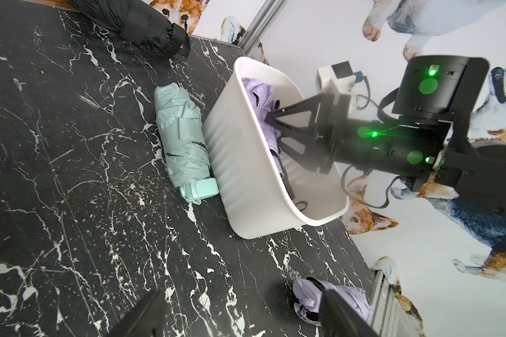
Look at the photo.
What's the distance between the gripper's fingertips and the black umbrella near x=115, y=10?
0.399 metres
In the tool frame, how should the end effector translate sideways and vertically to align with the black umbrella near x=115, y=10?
left: 0.186 metres / up: 0.153 metres
